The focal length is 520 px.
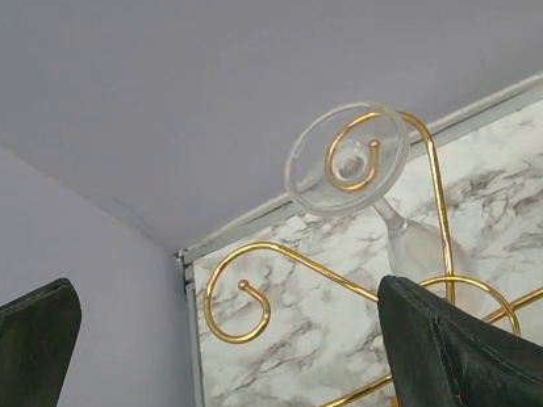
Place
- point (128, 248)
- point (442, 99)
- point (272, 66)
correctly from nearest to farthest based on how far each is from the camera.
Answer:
point (272, 66), point (442, 99), point (128, 248)

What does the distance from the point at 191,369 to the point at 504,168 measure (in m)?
0.484

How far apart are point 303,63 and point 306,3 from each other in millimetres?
73

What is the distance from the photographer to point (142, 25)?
0.518 m

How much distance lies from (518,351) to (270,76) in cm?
53.6

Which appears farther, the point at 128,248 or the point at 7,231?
the point at 128,248

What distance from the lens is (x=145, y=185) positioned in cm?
69.8

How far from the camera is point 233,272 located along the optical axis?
72.7cm

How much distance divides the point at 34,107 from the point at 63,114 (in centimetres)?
3.1

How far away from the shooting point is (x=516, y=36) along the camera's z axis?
606 millimetres

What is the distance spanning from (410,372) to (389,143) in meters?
0.162

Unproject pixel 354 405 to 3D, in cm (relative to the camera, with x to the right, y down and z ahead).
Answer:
(8.9, 21.8, 55.1)

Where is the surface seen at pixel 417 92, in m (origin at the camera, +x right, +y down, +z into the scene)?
(0.180, -0.137, 0.650)

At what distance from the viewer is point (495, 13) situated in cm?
57.9

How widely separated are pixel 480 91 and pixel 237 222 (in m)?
0.375

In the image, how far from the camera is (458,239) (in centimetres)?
58.8

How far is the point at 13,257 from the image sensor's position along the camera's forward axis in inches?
21.16

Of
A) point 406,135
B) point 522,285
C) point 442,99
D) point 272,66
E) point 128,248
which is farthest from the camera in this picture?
point 128,248

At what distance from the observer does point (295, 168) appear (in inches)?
11.20

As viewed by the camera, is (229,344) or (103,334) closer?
(103,334)

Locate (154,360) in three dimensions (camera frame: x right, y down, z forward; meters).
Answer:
(-0.154, 0.206, 0.664)

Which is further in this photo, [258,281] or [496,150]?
[258,281]

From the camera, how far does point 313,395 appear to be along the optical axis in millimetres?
577
